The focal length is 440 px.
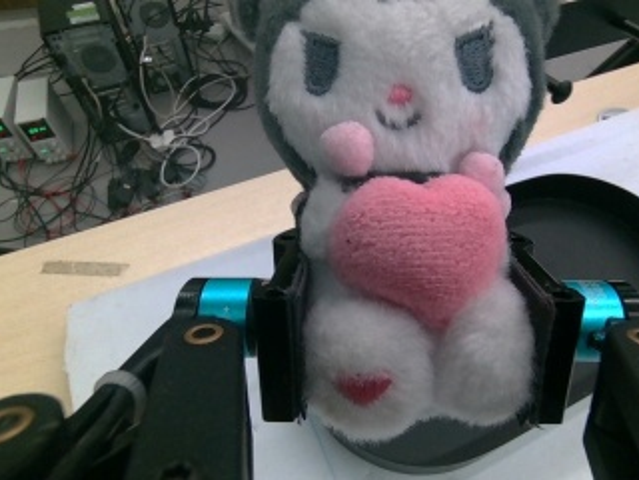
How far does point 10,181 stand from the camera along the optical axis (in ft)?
4.38

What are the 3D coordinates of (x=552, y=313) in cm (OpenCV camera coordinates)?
(3.9, 1.2, 6.9)

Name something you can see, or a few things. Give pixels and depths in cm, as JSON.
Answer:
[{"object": "tray", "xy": [634, 249], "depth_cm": 32.4}]

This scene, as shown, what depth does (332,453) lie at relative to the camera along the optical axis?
0.832 feet

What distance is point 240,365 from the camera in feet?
0.21

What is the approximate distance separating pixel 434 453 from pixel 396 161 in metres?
0.24

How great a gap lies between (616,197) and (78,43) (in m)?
1.28

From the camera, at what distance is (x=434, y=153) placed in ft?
0.21

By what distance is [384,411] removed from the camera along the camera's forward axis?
2.65 inches

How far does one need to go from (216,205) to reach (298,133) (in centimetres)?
34.3

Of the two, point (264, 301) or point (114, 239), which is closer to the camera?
point (264, 301)

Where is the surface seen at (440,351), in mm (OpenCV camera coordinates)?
(19, 18, 67)

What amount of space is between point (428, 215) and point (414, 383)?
27mm

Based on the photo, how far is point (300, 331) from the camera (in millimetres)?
77

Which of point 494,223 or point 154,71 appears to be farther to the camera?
point 154,71

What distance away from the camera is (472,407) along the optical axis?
2.63 inches

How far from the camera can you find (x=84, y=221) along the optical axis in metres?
1.21

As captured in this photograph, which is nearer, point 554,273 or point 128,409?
point 128,409
